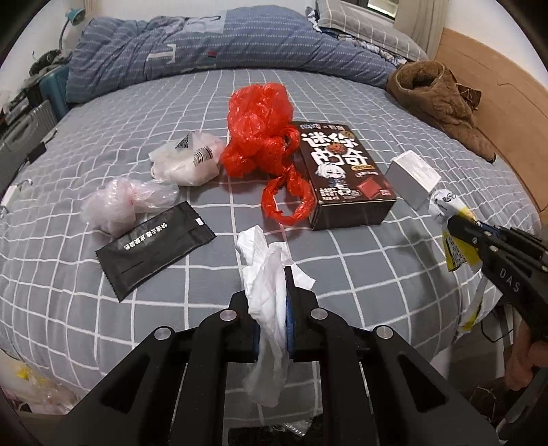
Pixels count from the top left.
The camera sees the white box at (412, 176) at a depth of 235 mm.
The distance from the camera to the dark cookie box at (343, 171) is 207 mm.
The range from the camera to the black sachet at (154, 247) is 181 mm.
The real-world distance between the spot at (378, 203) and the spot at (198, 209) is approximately 189 mm.
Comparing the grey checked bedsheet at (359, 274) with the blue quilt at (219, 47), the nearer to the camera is the grey checked bedsheet.
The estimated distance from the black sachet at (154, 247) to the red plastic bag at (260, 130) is 157 mm.
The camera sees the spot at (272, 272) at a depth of 104 mm.
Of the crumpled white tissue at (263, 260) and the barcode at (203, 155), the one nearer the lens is the crumpled white tissue.
